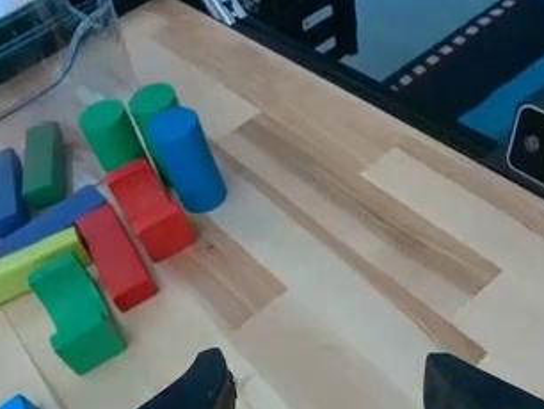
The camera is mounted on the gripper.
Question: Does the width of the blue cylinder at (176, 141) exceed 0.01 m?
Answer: Yes

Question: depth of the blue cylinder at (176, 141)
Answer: 0.324 m

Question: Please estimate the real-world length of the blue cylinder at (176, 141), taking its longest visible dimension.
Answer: 0.065 m

